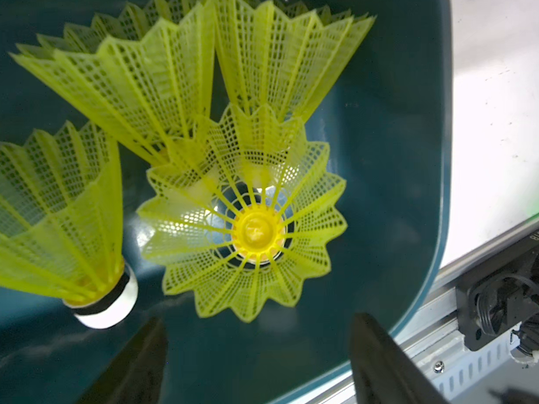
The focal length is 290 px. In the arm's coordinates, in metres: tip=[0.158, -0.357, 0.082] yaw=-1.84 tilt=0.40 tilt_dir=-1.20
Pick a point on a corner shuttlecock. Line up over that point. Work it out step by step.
Corner shuttlecock: at (245, 219)
Where the gripper would land: (234, 262)
Offset right in the image ≈ 0.007 m
Offset up in the image ≈ 0.017 m
Image right, in the arm's axes = (cos(yaw), sin(yaw)) = (cos(-1.84), sin(-1.84)) = (-0.266, -0.964)
Image up, in the arm's axes = (-sin(yaw), cos(yaw)) = (0.964, -0.266)
Move = offset right × image right + offset up × image up = 0.007 × (-0.266, -0.964) + 0.017 × (0.964, -0.266) = (0.015, -0.011) m
New position = tip + move = (0.158, -0.357) + (0.015, -0.011) = (0.173, -0.368) m
Distance to move = √(0.015² + (-0.011)²) = 0.019 m
Lined up already (within 0.02 m)? 0.019 < 0.02, so yes
